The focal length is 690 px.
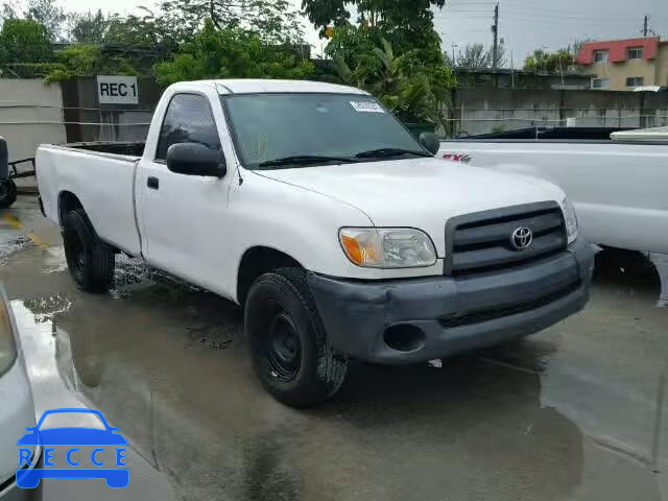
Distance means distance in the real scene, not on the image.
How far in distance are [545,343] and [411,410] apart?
1.53 m

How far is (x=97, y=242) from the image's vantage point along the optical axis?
626cm

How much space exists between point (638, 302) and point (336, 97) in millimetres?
3253

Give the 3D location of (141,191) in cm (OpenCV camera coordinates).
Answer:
(-146, -45, 521)

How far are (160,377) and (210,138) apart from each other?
1627 millimetres

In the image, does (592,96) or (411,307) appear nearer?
(411,307)

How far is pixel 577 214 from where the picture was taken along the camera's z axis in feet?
20.4

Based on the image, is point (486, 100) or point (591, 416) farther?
point (486, 100)

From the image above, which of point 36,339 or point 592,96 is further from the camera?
point 592,96

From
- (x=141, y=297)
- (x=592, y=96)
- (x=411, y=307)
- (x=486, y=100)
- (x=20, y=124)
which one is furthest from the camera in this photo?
(x=592, y=96)

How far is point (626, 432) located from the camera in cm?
370

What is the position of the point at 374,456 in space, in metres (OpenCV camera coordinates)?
(0.20, 1.05, 3.50)

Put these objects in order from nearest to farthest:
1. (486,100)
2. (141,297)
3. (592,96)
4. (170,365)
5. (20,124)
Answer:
1. (170,365)
2. (141,297)
3. (20,124)
4. (486,100)
5. (592,96)

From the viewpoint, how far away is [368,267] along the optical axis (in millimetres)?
3414

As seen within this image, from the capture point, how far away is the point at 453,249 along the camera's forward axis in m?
3.52

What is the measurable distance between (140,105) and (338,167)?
41.4 ft

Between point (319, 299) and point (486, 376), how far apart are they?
5.11ft

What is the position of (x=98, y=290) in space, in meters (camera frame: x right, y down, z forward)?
(-2.24, 0.38, 6.53)

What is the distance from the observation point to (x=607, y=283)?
6703 mm

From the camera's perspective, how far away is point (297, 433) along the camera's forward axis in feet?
12.2

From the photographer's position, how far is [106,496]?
3223mm

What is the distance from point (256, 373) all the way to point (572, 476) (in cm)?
190

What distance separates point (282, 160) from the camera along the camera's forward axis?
14.1ft
